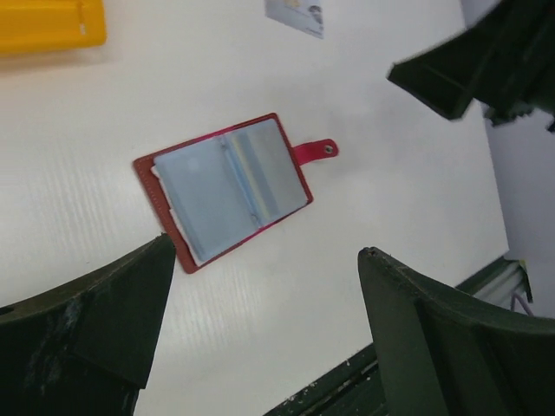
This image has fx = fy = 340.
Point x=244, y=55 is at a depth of 34 cm.
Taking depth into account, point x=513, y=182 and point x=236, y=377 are 67 cm apart.
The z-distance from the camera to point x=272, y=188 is 34 cm.
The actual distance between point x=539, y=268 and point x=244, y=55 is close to 70 cm.
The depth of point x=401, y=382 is 10 cm.
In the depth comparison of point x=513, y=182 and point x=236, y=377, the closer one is point x=236, y=377.
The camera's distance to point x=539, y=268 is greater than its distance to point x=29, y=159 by 44 cm.
